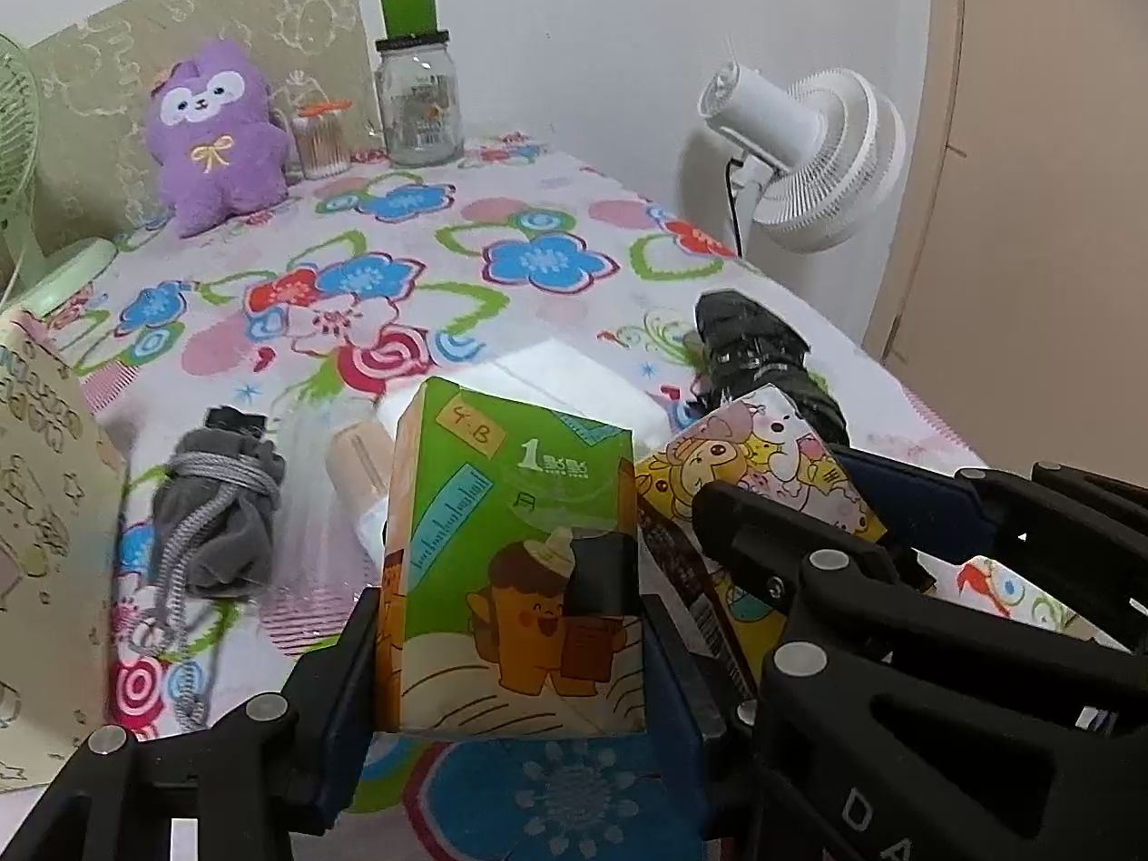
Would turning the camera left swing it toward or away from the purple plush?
Toward
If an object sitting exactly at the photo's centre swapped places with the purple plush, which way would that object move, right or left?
Left
